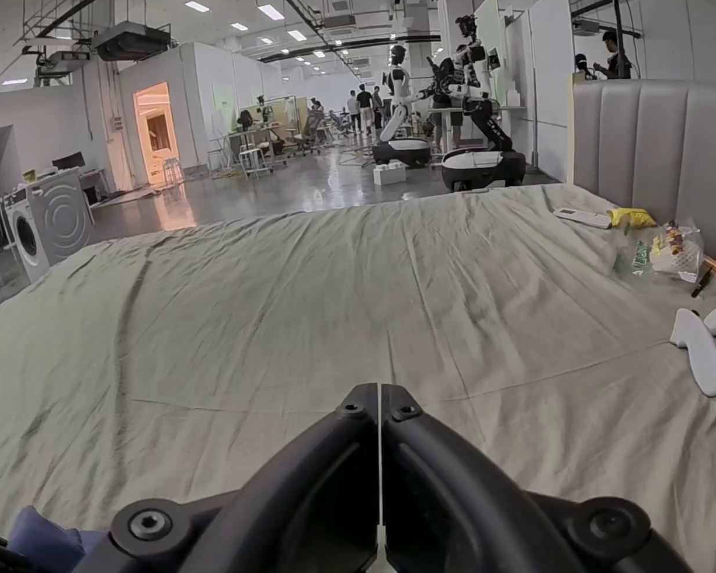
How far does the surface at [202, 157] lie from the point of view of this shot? 629.0 centimeters
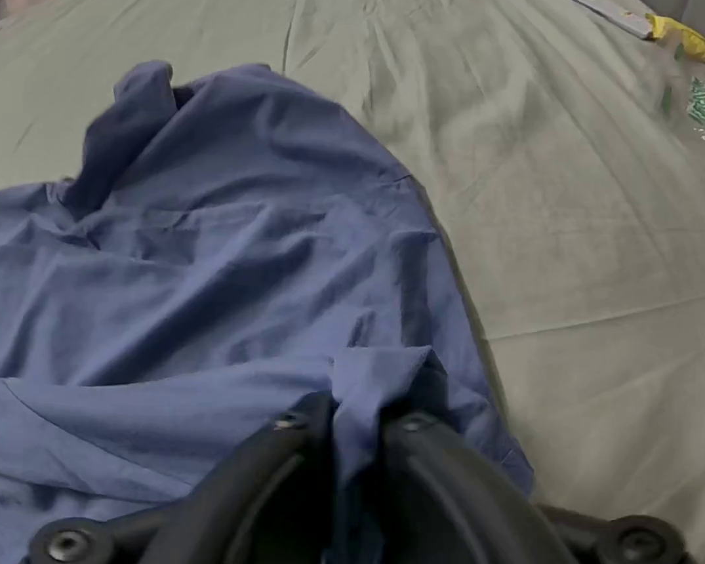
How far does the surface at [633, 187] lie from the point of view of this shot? 20.5 centimeters
